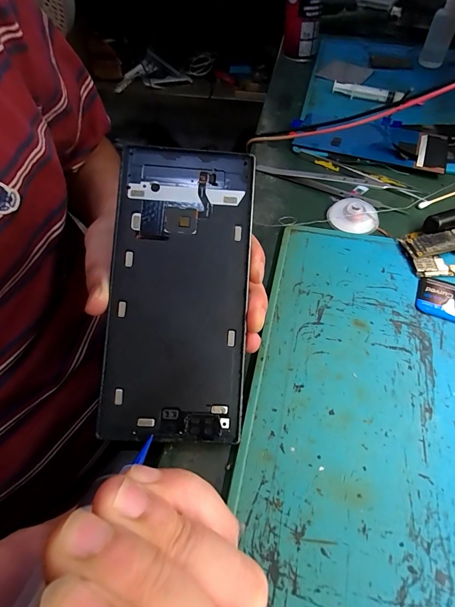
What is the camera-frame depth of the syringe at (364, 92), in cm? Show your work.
Edge pixels: (332, 87), (401, 99)
Actual size parallel to the image plane: about 9.1 cm
Size in pixels = sqrt((401 - 332)^2 + (99 - 87)^2) = 70 px
Focal length: about 320 px
Depth = focal length * actual size / size in pixels = 320 * 9.1 / 70 = 41.6 cm
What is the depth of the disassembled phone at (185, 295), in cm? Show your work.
Edge pixels: (183, 149), (166, 441)
Actual size parallel to the image plane: about 16.4 cm
Size in pixels = sqrt((183 - 166)^2 + (441 - 149)^2) = 292 px
Depth = focal length * actual size / size in pixels = 320 * 16.4 / 292 = 18.0 cm
